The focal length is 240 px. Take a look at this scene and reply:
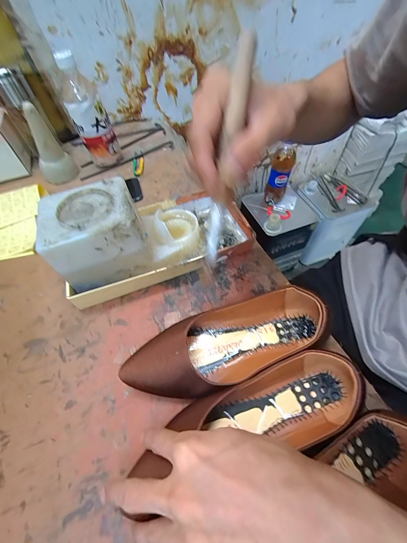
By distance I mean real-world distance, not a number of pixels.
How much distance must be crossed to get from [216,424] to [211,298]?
0.153 metres

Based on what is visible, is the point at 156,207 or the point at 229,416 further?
the point at 156,207

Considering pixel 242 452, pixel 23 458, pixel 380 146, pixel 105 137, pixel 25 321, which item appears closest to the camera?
pixel 242 452

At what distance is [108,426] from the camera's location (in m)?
0.263

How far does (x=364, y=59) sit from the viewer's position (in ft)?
0.956

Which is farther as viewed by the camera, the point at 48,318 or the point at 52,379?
the point at 48,318

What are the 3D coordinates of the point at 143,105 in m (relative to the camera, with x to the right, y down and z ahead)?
(-0.157, -0.439, 0.633)

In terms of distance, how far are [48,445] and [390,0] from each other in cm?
59.0

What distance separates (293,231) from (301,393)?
2.435 feet

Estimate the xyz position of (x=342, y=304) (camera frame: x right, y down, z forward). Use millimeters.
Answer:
(222, 52, 381)

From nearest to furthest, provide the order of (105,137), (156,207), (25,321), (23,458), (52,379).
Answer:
(23,458) → (52,379) → (25,321) → (156,207) → (105,137)

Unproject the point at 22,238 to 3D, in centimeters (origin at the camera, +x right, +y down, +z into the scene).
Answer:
(-32.2, -6.0, 42.6)

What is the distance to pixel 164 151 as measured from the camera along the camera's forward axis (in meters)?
0.566

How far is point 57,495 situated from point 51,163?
21.03 inches

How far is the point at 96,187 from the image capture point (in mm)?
312

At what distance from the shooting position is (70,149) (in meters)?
0.596

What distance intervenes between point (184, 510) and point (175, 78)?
0.806m

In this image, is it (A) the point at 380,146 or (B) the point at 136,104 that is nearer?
(B) the point at 136,104

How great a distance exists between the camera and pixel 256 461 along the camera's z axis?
0.158 m

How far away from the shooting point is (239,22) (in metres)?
0.590

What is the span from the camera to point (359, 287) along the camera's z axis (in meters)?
0.376

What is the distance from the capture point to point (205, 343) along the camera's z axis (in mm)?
301

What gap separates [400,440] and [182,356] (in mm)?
229
